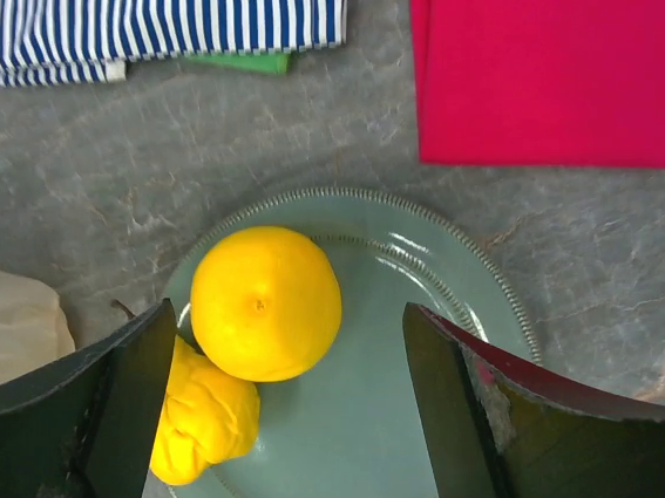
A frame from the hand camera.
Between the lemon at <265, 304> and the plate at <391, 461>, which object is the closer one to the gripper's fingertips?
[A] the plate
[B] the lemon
[B]

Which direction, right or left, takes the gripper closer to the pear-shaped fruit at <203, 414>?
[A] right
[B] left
[B]

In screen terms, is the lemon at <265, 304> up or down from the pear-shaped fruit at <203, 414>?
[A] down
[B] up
[B]

